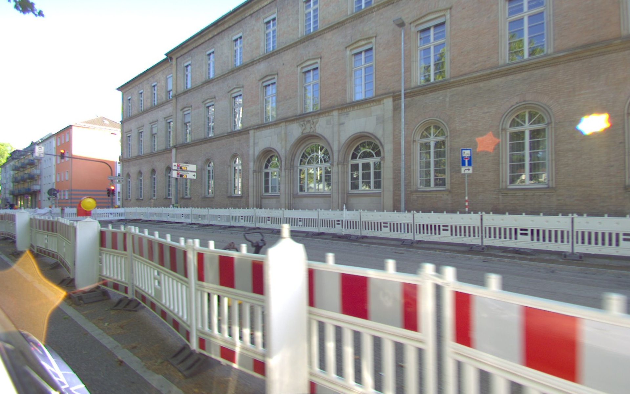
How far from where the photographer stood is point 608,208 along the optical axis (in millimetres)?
9630

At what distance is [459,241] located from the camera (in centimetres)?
1034

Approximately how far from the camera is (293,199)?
1851 centimetres

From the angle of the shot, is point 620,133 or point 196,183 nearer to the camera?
point 620,133

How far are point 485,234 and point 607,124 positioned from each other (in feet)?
15.4

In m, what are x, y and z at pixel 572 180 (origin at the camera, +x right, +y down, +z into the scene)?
(8.16, -0.45, 10.17)

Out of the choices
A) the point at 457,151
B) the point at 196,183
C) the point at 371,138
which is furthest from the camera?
the point at 196,183

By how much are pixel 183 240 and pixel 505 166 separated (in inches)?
497

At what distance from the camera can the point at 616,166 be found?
9542 mm

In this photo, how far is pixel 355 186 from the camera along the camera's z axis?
1619cm

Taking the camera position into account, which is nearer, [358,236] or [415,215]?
[415,215]

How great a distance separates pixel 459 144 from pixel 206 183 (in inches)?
706

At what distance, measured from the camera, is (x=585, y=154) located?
32.7 feet

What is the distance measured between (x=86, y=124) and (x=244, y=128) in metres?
40.8

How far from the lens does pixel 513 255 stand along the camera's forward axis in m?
8.85

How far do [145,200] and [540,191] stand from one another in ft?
102

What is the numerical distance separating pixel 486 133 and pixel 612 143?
339 centimetres

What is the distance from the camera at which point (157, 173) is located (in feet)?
97.7

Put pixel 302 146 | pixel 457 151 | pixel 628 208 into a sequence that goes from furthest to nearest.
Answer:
pixel 302 146 > pixel 457 151 > pixel 628 208

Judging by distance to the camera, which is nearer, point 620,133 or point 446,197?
point 620,133

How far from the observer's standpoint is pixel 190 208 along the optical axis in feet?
83.0

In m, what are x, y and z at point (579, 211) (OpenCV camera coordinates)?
(8.25, 0.47, 10.03)

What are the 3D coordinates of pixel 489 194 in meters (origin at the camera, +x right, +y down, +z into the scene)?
(6.40, -0.04, 11.66)
